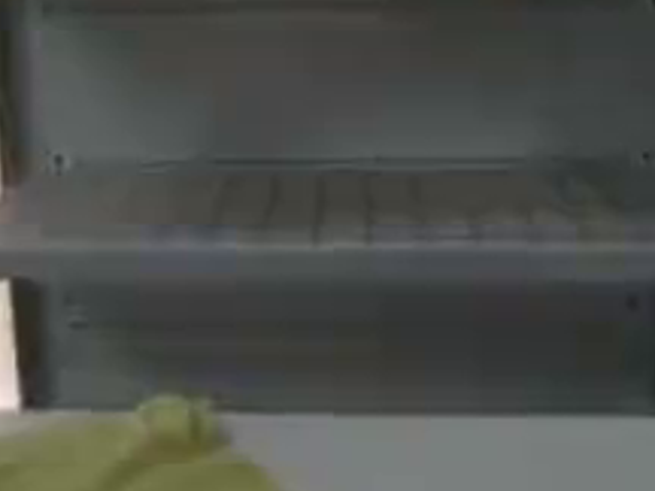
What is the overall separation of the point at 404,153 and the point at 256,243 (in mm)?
404

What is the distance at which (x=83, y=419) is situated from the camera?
495 millimetres

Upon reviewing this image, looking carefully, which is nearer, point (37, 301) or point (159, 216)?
point (159, 216)

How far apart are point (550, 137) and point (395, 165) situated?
0.209 meters

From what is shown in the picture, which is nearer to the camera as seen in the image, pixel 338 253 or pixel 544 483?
pixel 544 483

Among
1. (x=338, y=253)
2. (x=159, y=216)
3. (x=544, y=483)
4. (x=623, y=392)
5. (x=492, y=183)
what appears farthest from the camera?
(x=623, y=392)

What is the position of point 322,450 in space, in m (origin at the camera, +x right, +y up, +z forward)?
(-0.002, -0.096, 0.463)

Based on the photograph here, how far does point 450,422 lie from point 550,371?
37.68 inches

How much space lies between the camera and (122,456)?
44.9 centimetres

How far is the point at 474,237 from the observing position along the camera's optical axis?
3.452 ft

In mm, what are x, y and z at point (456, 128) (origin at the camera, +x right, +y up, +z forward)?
(170, 151, 1371)

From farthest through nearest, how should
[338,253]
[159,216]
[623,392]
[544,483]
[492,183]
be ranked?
[623,392], [492,183], [159,216], [338,253], [544,483]

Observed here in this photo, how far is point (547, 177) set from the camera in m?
1.287

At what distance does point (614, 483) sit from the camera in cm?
43.1

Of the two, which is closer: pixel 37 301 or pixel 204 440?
pixel 204 440

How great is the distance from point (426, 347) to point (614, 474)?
97.4cm

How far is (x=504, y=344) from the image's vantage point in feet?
4.608

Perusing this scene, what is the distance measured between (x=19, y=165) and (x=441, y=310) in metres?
0.618

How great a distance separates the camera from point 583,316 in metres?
1.388

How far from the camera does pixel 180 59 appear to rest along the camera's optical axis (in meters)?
1.361

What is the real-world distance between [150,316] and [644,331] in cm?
68.9

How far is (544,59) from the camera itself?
1.343 metres

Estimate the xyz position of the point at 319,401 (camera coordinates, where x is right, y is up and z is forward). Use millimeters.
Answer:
(-12, -227, 1439)
